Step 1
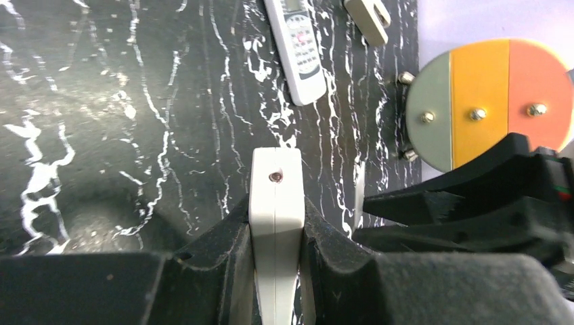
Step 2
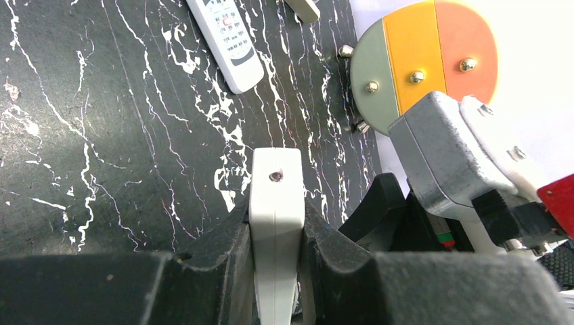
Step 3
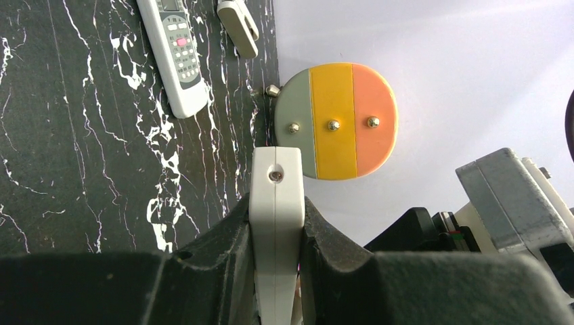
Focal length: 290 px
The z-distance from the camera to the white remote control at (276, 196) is 4.3 inches.
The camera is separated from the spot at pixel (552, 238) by 4.1 inches.
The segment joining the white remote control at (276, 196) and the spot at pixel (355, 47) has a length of 29.0 inches.
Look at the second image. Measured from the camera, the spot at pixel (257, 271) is 5.1 inches away.
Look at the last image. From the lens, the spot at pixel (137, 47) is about 9.5 inches away.
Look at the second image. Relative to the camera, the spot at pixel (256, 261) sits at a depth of 4.9 inches.
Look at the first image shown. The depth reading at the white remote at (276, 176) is 4.5 inches.
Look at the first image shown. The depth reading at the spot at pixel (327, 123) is 15.2 inches.
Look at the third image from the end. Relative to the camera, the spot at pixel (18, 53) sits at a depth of 6.1 inches.
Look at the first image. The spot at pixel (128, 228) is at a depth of 7.8 inches.
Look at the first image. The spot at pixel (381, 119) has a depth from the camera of 20.4 inches.
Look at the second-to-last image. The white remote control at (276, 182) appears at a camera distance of 4.5 inches.
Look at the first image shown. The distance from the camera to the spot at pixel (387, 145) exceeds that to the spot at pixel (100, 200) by 14.1 inches.
